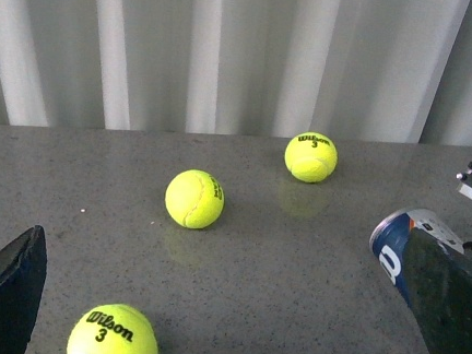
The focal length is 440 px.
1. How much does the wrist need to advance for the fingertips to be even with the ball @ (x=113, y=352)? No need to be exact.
Something like 5 in.
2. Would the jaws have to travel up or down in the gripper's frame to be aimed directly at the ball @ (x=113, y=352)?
Move the gripper down.
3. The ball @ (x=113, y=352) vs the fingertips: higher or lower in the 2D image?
The ball @ (x=113, y=352) is lower in the 2D image.
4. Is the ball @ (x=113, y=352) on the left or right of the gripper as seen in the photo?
Left for the ball @ (x=113, y=352).
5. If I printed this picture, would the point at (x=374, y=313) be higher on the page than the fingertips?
No.
